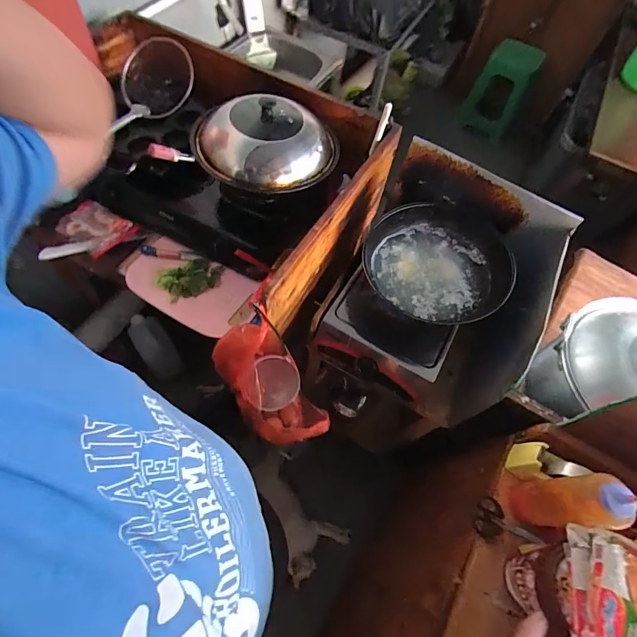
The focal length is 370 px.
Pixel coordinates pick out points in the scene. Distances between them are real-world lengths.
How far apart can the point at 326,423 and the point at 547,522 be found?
0.396m

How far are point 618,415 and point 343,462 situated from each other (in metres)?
1.008

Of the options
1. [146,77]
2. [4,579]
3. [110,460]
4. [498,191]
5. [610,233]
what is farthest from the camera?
[610,233]

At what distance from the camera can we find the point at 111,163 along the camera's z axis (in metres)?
0.858

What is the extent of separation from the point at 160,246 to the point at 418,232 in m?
0.653

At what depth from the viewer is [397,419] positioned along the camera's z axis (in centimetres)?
137.0

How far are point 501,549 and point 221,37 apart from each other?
6.484ft

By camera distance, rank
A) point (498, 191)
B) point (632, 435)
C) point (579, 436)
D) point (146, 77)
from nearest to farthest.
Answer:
1. point (632, 435)
2. point (579, 436)
3. point (498, 191)
4. point (146, 77)

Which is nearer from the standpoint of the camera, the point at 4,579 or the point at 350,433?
the point at 4,579

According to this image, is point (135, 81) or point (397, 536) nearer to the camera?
point (135, 81)

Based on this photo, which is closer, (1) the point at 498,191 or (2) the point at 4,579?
(2) the point at 4,579

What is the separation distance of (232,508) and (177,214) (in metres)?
0.756

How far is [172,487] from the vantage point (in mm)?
314

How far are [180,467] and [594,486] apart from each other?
0.547 m

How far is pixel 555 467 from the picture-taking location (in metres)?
0.656

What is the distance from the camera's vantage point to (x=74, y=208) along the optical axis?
945mm

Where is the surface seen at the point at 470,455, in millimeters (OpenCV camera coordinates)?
(514, 463, 1256)

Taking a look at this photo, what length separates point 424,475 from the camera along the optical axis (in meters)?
1.318

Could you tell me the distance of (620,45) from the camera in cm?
158.4

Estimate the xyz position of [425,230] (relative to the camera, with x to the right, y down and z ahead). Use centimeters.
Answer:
(25.4, -20.8, 88.2)

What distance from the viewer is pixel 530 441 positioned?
683 mm

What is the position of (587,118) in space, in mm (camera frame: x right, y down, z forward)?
(1293, -963, 1787)

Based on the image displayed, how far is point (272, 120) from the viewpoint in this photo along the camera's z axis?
2.662 ft
